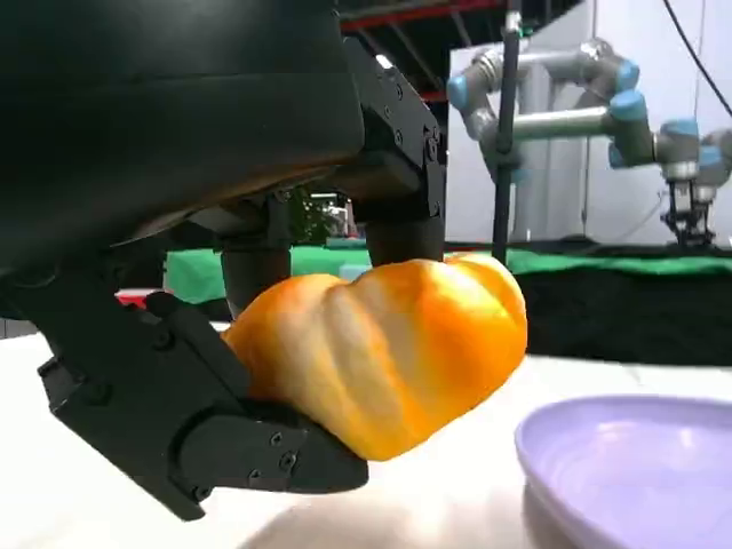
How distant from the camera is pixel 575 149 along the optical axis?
5.729 feet

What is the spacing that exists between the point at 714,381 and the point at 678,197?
0.812 meters

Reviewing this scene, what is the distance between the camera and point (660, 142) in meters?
1.011

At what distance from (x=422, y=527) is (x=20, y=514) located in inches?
6.60

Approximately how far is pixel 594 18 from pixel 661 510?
196.5 centimetres

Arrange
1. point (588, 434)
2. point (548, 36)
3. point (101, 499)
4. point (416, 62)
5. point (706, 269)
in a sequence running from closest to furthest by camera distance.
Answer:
point (101, 499) < point (588, 434) < point (706, 269) < point (548, 36) < point (416, 62)

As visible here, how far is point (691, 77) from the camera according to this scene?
1.622 m

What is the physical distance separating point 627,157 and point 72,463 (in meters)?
1.191

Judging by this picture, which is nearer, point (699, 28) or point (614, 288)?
point (614, 288)

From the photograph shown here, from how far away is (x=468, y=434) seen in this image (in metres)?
0.273

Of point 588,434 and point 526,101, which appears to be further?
point 526,101

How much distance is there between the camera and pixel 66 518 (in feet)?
0.600

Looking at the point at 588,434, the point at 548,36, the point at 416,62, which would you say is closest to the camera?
the point at 588,434

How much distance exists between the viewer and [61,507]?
19.1cm

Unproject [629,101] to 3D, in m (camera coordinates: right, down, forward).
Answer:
(0.564, -0.385, 0.976)

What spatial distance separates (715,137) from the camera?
1101 millimetres

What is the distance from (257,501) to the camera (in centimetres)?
19.7

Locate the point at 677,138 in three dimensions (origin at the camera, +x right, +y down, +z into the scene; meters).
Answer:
(0.681, -0.307, 0.992)

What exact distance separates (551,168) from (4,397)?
181.4 cm

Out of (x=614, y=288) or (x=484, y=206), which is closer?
(x=614, y=288)

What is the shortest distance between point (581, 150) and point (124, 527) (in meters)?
1.912

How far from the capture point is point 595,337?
0.666 meters

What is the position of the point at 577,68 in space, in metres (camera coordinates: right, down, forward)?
(0.647, -0.661, 1.410)
